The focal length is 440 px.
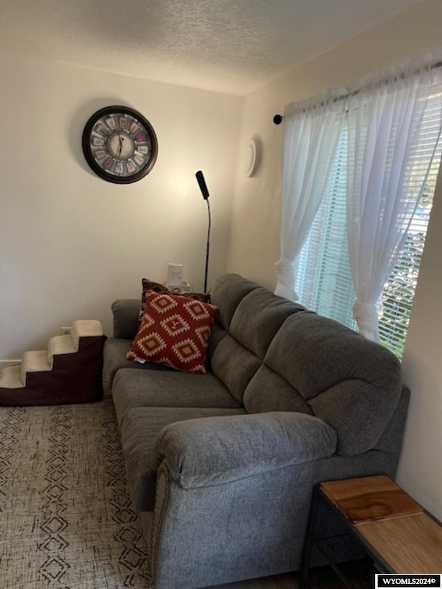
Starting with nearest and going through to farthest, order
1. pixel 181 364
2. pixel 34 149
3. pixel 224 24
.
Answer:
1. pixel 224 24
2. pixel 181 364
3. pixel 34 149

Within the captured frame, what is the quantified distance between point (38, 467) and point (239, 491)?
1286 millimetres

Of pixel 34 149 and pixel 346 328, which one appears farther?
pixel 34 149

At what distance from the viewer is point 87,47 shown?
279cm

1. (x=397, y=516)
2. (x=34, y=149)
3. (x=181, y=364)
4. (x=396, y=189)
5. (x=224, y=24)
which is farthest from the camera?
(x=34, y=149)

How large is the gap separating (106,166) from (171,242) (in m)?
0.79

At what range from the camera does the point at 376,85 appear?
1942mm

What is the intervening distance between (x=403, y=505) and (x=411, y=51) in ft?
5.83

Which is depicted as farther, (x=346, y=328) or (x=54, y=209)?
(x=54, y=209)

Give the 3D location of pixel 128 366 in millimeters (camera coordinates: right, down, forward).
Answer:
(-551, 426, 2605)

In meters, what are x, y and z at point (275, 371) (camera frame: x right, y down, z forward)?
(0.27, 0.38, 2.18)

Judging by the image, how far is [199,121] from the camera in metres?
3.58

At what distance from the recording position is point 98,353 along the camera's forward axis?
297 centimetres

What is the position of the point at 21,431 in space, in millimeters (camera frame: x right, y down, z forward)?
(-1176, 808, 2584)

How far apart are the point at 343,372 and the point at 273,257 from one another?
54.6 inches

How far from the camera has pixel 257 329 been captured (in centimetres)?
240

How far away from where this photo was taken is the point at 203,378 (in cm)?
262

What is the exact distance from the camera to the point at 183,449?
4.64ft

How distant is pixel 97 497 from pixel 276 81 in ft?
9.14

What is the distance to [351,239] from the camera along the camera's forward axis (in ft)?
6.72

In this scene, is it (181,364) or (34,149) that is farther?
(34,149)

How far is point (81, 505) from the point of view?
2.04m

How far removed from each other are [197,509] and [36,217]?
2630mm
